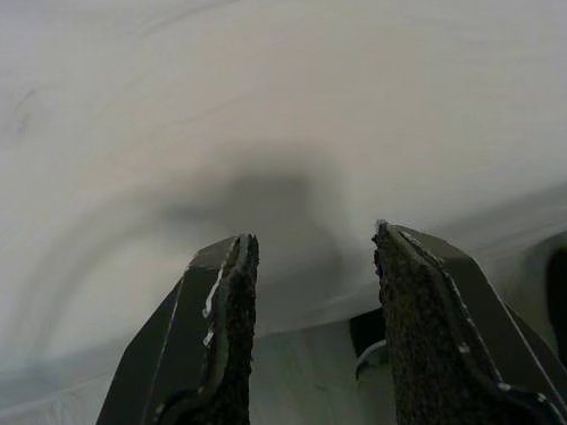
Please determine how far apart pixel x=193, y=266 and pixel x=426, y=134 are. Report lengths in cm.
12.8 cm
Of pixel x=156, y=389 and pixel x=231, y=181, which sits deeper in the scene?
Pixel x=231, y=181
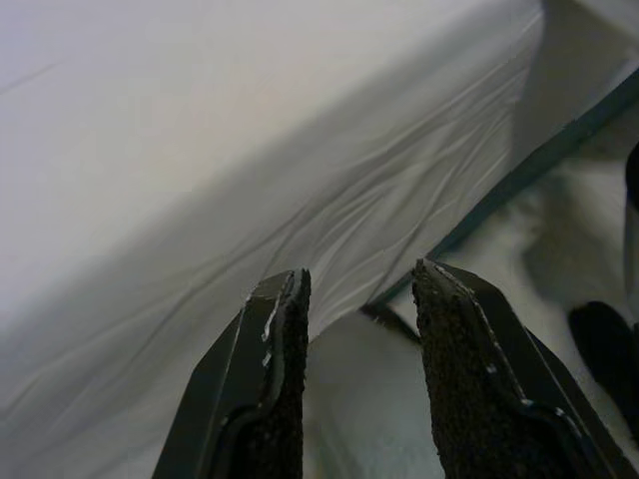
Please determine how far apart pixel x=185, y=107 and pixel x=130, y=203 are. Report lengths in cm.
5.5 cm
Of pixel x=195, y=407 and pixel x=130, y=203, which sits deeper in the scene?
Pixel x=130, y=203
